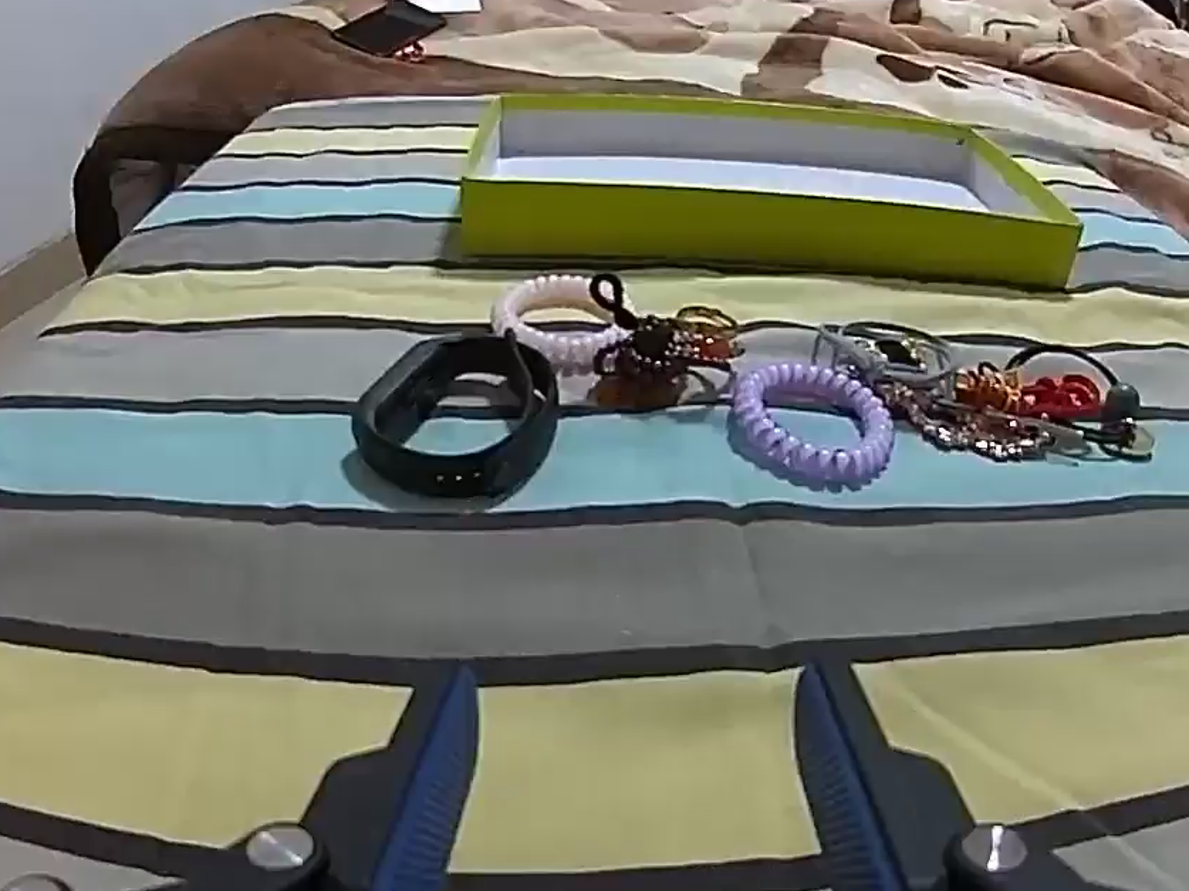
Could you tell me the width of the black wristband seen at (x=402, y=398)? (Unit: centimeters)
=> 5.8
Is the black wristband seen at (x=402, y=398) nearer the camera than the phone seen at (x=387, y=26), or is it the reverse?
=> black wristband
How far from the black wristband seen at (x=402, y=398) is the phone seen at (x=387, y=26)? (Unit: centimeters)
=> 87.3
